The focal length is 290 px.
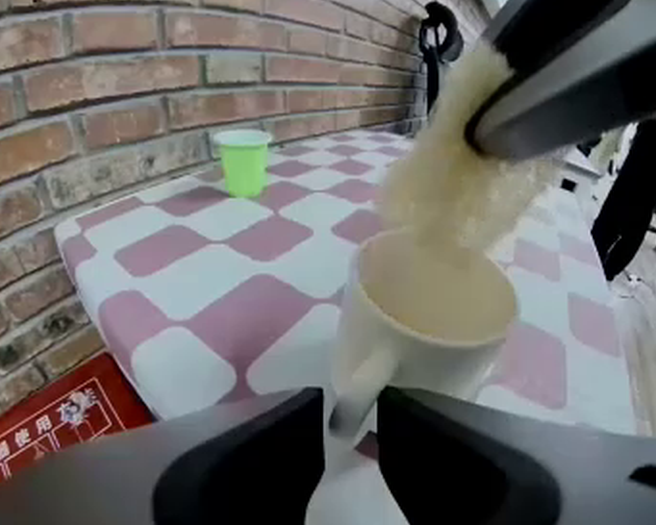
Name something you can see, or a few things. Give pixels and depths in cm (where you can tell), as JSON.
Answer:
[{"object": "checkered table", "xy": [201, 320], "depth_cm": 21.9}, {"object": "scrubber", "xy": [460, 185], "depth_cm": 11.4}, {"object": "cream mug", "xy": [420, 327]}]

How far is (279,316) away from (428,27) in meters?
1.098

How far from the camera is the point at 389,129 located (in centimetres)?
98.0

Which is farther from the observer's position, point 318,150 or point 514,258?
point 318,150

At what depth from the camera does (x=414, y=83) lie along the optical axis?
0.991 m

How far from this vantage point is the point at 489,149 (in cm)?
9.9

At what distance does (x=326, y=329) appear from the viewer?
223 millimetres

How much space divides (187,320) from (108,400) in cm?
30.2

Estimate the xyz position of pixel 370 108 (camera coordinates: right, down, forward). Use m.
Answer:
(0.125, -0.473, 0.819)

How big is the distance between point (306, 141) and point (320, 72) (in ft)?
0.535

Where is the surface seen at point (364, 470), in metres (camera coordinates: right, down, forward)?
(0.019, 0.116, 0.143)

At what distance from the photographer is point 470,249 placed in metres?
0.135

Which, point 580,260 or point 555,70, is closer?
point 555,70

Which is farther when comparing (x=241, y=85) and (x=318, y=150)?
(x=318, y=150)

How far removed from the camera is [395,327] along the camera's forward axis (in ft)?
0.403

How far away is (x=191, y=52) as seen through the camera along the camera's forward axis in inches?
13.91

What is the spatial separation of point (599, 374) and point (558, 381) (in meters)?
0.053

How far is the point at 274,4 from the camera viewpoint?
16.15 inches
